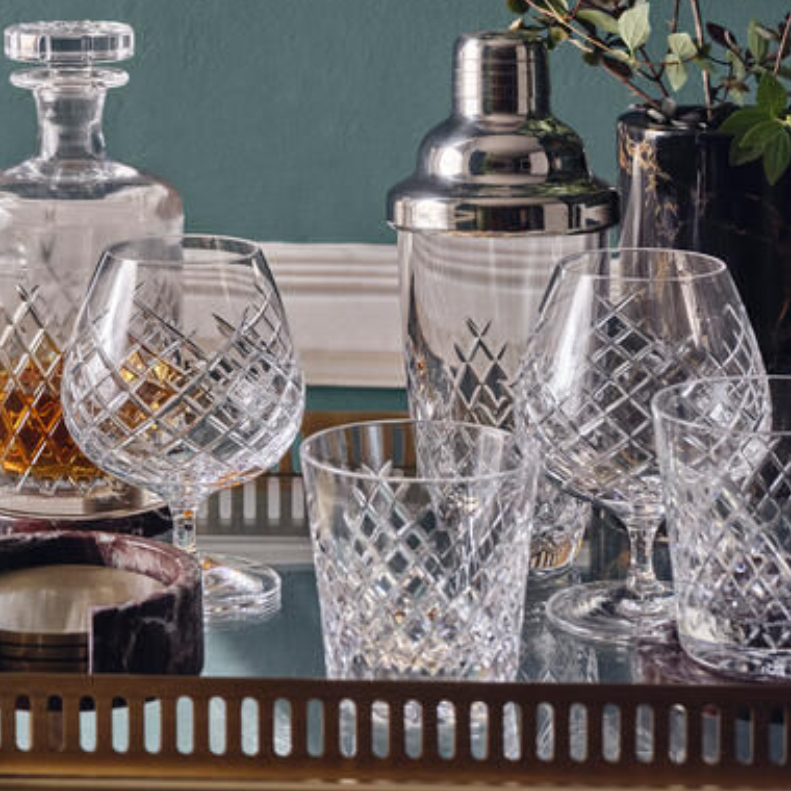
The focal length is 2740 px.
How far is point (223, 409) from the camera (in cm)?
117.8
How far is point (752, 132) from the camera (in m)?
1.20
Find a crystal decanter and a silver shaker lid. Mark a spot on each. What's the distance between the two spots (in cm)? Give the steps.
Crystal decanter: at (44, 284), depth ≈ 127.1 cm
Silver shaker lid: at (502, 152), depth ≈ 124.7 cm
Offset across the image ≈ 21.7 cm
Depth offset = 127.1 - 124.7 = 2.4 cm
Distance = sqrt(offset across the image^2 + depth offset^2) = sqrt(21.7^2 + 2.4^2) = 21.8 cm
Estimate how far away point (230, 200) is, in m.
1.50
